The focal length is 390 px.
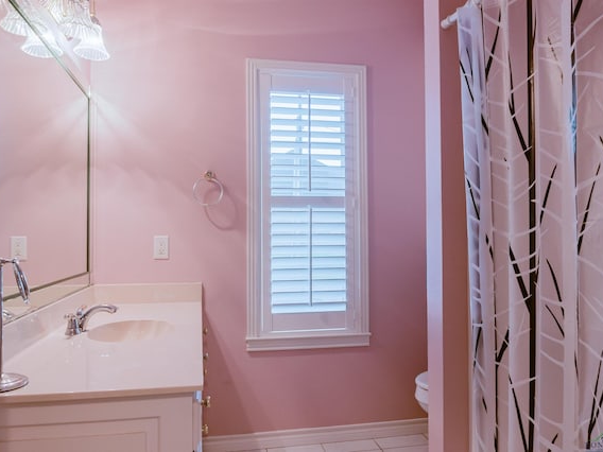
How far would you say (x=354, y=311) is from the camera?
2305mm

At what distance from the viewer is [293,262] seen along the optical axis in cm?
223

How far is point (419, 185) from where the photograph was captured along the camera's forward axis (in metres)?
2.43

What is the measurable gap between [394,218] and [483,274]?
121 centimetres

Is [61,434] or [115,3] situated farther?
[115,3]

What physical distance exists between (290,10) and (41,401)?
2247 millimetres

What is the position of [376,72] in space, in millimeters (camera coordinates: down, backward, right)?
(-940, -2375, 458)

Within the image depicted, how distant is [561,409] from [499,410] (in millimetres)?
172

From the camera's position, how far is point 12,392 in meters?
0.93

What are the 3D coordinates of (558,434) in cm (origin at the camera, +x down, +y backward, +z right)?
(58, -109, 72)

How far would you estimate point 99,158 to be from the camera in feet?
6.81

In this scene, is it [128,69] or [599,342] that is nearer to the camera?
[599,342]

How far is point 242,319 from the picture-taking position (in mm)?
2189

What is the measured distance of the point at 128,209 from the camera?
6.87 feet

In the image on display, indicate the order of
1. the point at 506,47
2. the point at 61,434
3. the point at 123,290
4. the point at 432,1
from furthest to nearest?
the point at 123,290, the point at 432,1, the point at 506,47, the point at 61,434

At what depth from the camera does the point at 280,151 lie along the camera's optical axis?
2234 millimetres

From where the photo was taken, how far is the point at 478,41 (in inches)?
47.6

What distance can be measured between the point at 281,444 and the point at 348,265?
1086 millimetres

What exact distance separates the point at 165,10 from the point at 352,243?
170 cm

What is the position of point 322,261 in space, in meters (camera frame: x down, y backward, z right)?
(0.21, -2.26, 0.12)

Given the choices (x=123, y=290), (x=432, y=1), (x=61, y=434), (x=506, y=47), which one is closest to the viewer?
(x=61, y=434)

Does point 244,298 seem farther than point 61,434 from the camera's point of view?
Yes

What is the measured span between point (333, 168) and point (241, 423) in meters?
1.56
